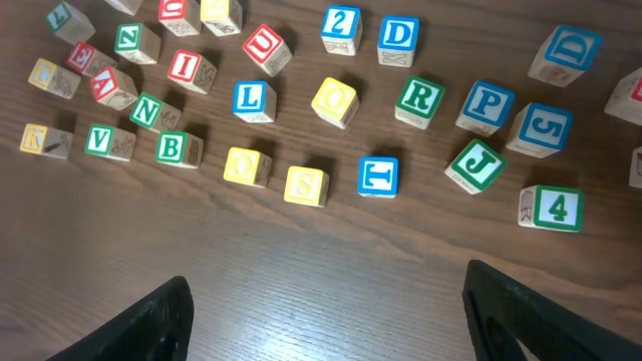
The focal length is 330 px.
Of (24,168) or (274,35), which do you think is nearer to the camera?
(274,35)

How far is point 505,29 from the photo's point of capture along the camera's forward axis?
11.09 inches

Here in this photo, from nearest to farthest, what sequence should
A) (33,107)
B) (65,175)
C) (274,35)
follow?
(274,35) → (65,175) → (33,107)

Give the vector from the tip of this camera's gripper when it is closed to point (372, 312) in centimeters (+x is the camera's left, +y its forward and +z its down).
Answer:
(-4.7, 18.2, 7.9)

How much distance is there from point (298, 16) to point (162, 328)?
0.32 meters

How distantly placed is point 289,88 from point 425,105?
0.13m

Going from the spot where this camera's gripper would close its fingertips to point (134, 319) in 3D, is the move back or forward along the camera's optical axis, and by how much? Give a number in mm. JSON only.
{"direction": "back", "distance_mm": 24}

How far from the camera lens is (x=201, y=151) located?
1.077 ft

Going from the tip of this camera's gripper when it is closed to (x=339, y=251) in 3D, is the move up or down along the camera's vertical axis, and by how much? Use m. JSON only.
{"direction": "down", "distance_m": 0.029}

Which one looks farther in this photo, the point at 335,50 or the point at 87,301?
the point at 87,301

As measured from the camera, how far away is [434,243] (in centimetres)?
27.2

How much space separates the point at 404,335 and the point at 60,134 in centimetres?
40.9

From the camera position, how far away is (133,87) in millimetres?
356

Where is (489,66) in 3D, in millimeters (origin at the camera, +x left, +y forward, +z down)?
(-149, 281, -97)

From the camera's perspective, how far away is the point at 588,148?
0.839ft

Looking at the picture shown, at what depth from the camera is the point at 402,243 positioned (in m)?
0.28

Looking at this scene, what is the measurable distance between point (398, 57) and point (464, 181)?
0.12 meters

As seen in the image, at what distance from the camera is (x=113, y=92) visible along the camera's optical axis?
0.33 m

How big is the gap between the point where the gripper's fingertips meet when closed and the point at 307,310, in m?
0.21

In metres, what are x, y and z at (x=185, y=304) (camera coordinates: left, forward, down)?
(0.039, 0.094, 0.037)

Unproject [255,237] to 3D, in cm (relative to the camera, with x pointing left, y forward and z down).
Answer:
(5.9, 30.8, 5.5)

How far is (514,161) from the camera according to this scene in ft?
0.88

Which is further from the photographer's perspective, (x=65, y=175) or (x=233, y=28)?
(x=65, y=175)

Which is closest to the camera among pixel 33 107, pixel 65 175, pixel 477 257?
pixel 477 257

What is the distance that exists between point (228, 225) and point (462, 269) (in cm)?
21.4

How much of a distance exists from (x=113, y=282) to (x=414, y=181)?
1.049 feet

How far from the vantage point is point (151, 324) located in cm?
7.6
